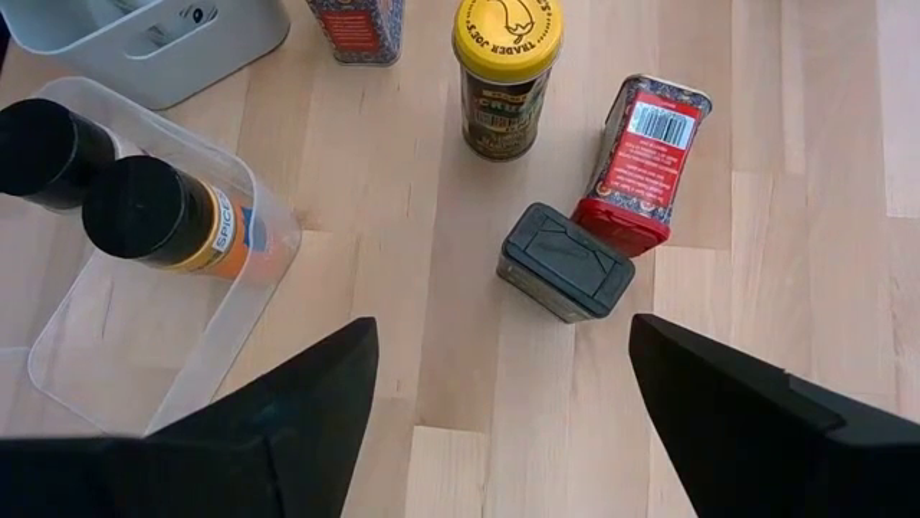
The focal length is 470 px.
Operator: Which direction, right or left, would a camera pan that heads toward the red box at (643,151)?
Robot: right
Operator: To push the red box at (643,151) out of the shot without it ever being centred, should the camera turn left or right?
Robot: left
